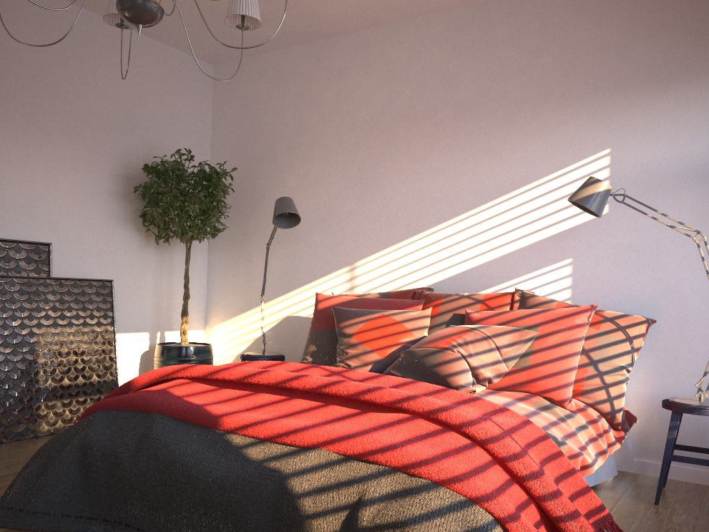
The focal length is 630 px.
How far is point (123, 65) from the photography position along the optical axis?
15.8ft

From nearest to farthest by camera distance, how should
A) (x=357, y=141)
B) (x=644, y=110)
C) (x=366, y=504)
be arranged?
1. (x=366, y=504)
2. (x=644, y=110)
3. (x=357, y=141)

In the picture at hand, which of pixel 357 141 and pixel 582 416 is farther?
pixel 357 141

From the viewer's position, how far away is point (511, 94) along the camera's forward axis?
162 inches

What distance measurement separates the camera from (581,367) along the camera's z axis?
3.27 m

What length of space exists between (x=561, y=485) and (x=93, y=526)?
5.82ft

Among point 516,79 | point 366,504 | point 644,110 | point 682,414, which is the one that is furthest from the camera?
point 516,79

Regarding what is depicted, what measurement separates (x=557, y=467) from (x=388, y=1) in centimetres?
328

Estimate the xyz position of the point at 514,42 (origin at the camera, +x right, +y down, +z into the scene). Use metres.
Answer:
(1.02, -1.42, 4.12)

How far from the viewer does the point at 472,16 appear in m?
4.29

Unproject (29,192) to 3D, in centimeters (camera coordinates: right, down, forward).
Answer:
(-214, -48, 418)

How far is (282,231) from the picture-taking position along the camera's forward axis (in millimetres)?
5073

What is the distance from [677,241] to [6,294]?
3950mm

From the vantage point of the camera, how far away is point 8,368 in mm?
3809

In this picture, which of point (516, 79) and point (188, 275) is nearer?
point (516, 79)

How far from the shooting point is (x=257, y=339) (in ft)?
16.9

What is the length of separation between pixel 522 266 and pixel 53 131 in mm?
3246

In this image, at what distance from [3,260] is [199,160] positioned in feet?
6.36

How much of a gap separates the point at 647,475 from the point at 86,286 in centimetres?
372

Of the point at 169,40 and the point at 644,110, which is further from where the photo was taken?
the point at 169,40

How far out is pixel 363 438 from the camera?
6.56ft

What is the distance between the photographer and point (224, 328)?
536 centimetres

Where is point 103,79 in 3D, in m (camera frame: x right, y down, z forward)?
(-1.82, -1.35, 4.66)
